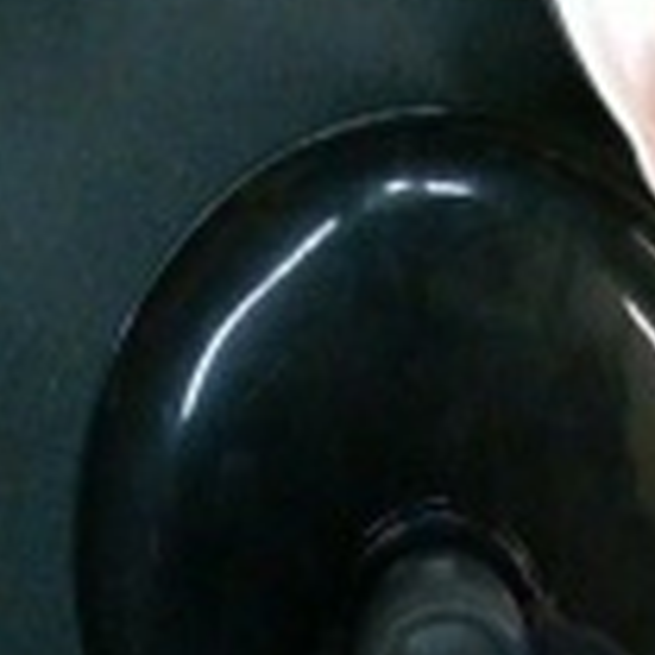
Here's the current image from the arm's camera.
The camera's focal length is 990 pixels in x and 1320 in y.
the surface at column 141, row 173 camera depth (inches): 7.2
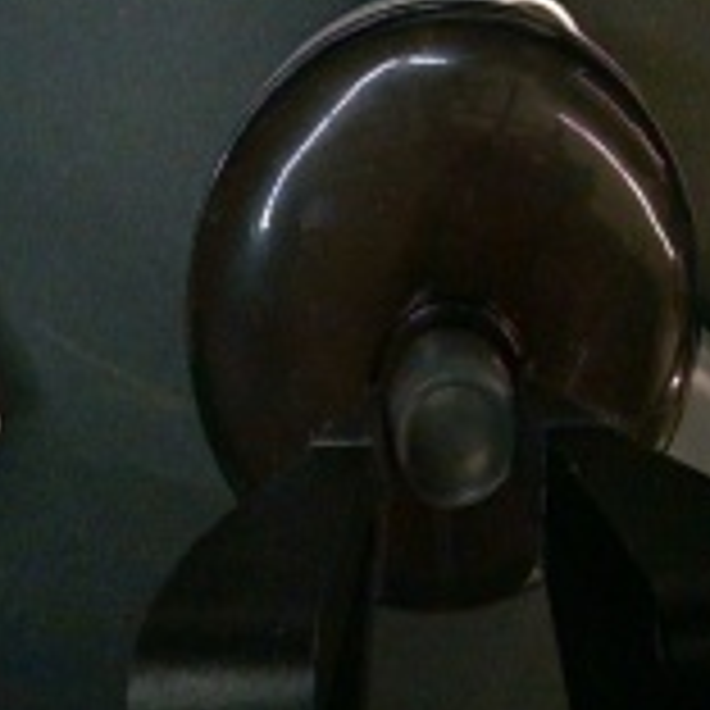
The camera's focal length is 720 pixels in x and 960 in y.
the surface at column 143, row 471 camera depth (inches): 8.7
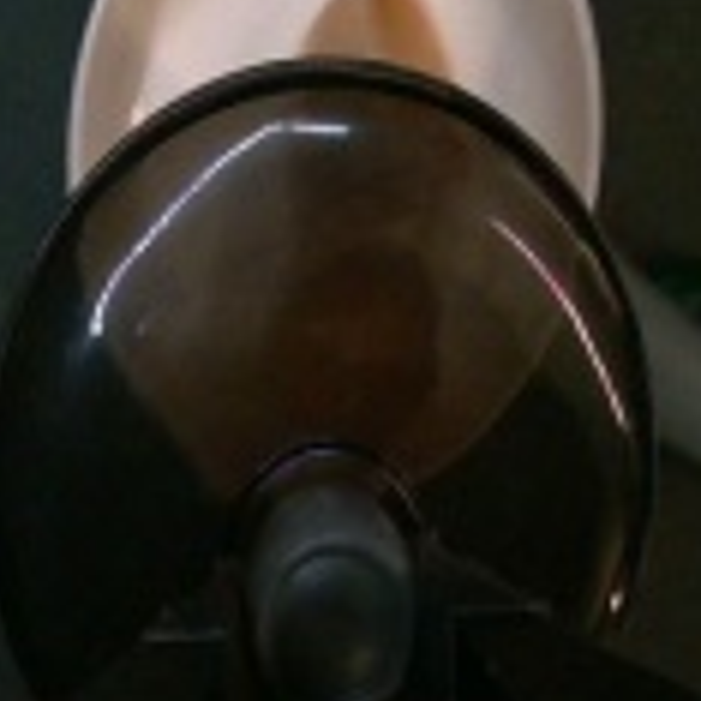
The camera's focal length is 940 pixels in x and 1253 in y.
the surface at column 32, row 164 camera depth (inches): 8.9
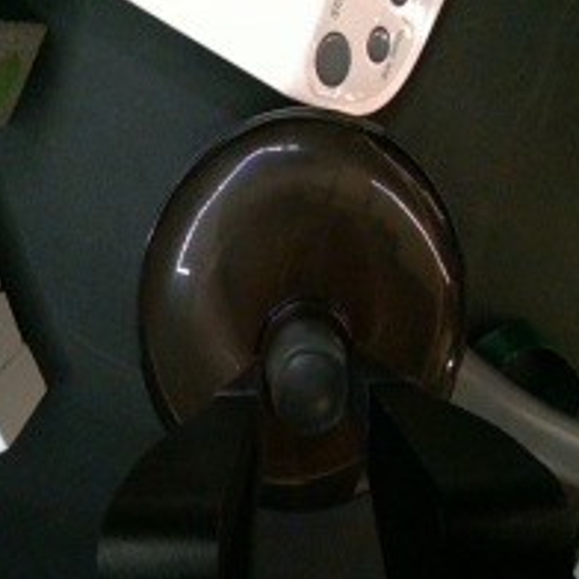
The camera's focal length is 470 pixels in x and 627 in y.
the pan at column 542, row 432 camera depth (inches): 7.8
